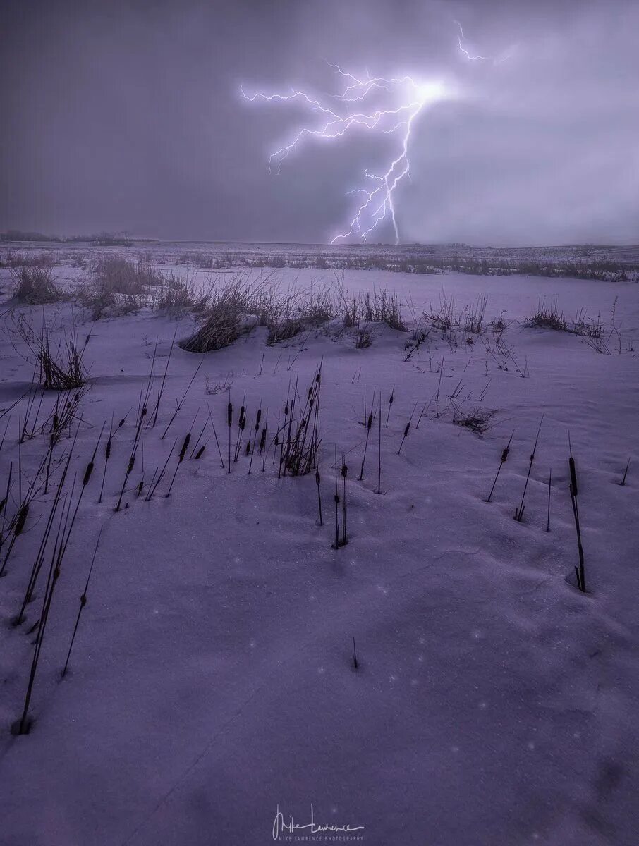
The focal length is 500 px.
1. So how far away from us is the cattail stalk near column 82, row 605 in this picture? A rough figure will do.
1.9 m from the camera.
